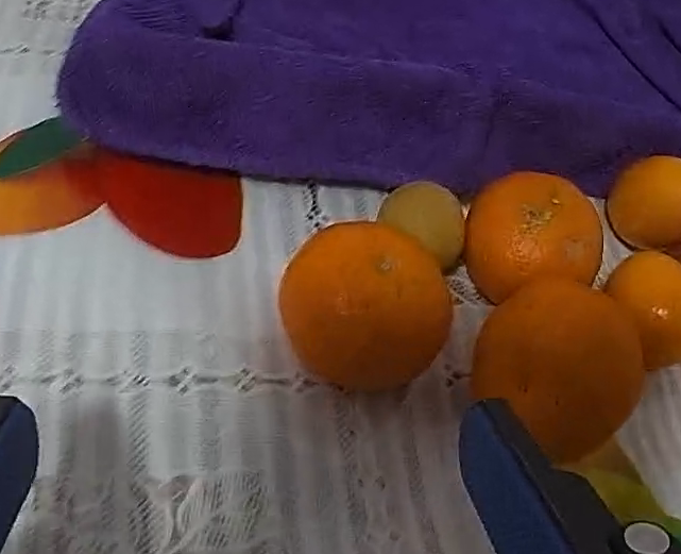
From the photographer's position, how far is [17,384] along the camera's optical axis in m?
0.134

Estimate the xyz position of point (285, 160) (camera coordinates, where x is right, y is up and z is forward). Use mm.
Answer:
(-15, 33, 183)

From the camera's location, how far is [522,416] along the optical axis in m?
0.142

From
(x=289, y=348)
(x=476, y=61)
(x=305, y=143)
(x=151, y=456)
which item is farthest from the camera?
(x=476, y=61)

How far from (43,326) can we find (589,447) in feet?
0.439

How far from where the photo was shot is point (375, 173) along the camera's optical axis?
191mm

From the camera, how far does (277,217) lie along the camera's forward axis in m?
0.185

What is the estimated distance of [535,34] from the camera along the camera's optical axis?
0.287 m

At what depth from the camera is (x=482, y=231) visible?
17.4 cm

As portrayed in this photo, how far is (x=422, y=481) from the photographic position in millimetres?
149

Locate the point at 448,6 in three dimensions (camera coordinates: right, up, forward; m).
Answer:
(0.053, 0.122, 0.280)

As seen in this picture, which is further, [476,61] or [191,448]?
[476,61]

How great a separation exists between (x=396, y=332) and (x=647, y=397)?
0.094m

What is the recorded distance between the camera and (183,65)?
162 millimetres

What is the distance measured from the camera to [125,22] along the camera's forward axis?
16.0 centimetres

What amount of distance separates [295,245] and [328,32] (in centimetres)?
10.1

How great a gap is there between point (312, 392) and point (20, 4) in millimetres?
184

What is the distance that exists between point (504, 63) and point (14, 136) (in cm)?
19.5

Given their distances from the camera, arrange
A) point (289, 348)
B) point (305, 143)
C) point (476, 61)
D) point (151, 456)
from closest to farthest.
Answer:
point (151, 456) < point (289, 348) < point (305, 143) < point (476, 61)

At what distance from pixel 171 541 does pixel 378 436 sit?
2.14 inches

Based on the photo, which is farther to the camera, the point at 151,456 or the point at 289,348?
the point at 289,348

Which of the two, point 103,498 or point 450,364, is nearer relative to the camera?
point 103,498

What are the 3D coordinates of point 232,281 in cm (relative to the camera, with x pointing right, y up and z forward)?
(-2.8, -0.1, 16.7)
